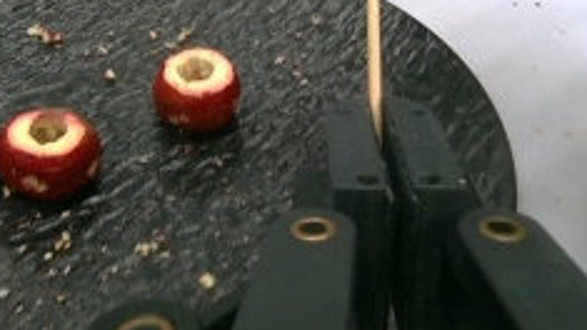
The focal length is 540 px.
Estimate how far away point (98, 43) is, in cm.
21.8
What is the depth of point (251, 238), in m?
0.169
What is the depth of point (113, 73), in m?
0.210
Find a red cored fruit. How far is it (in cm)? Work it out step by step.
Location: (46, 148)
Endpoints: (47, 108), (47, 198)
Size in the image = 198 - 108 = 90 px
Actual size ≈ 2.8 cm
Distance from the camera = focal length × actual size / size in the image = 540 × 2.8 / 90 = 16.8 cm
